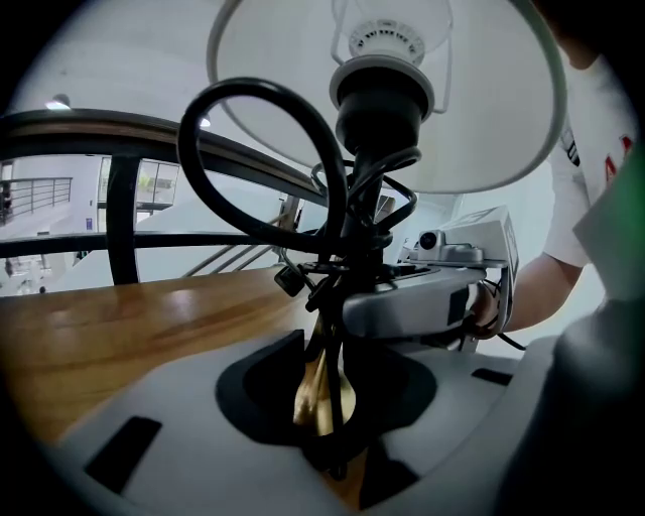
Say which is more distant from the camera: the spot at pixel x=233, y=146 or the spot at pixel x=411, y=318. the spot at pixel x=233, y=146
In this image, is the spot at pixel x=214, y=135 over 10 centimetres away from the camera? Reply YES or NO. YES
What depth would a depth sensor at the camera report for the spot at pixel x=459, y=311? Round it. about 6 centimetres
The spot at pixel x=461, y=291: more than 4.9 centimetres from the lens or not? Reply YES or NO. YES
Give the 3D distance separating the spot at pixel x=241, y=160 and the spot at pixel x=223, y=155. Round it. about 5 centimetres
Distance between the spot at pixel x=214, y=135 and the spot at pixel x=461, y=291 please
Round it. about 45 centimetres
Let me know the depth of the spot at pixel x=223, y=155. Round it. about 26 centimetres
